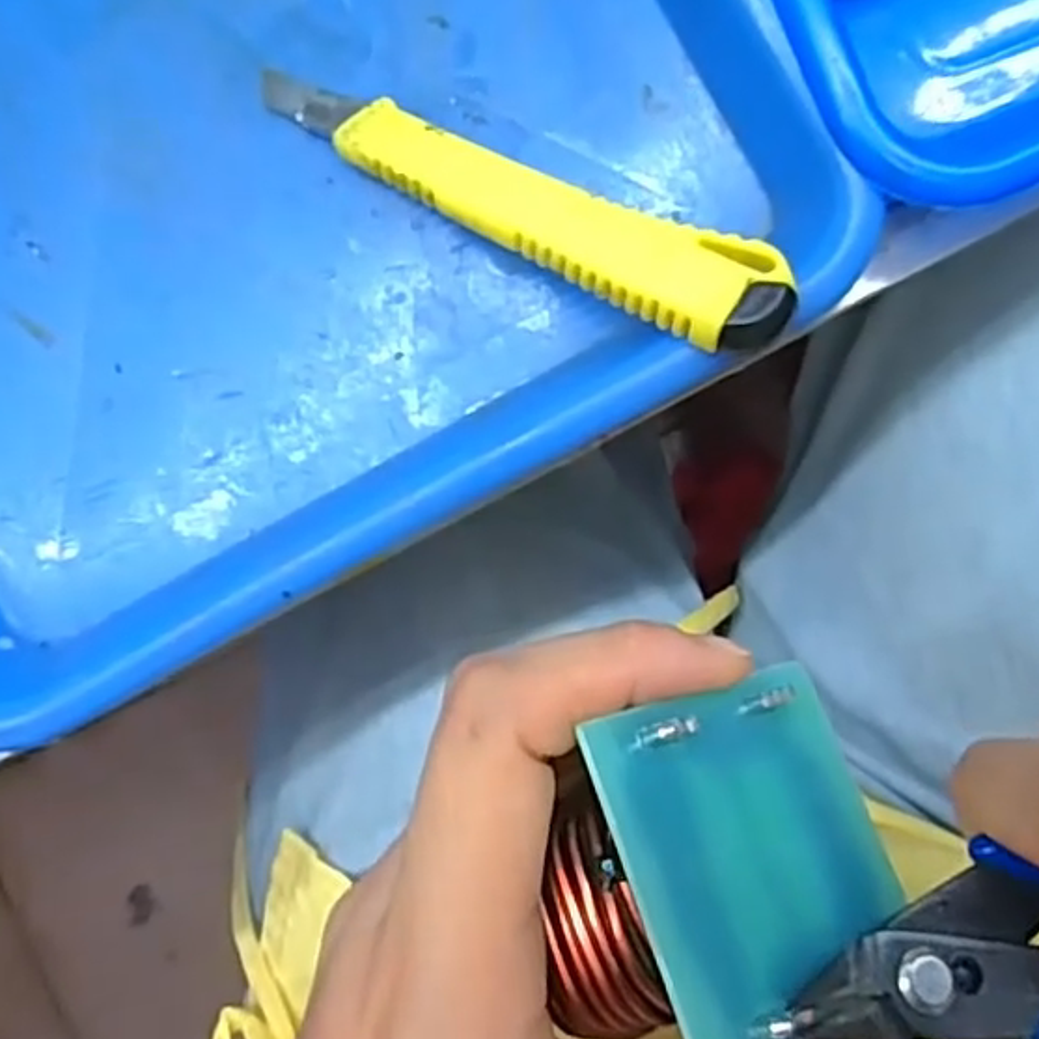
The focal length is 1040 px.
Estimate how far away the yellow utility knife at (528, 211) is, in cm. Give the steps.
Opposite edges: (264, 105), (795, 305)
Actual span across the view ≈ 12.7 cm
Apparent span = √((795 − 264)² + (305 − 105)²) = 567 px
Depth = focal length × actual span / apparent span = 1040 × 12.7 / 567 = 23.3 cm
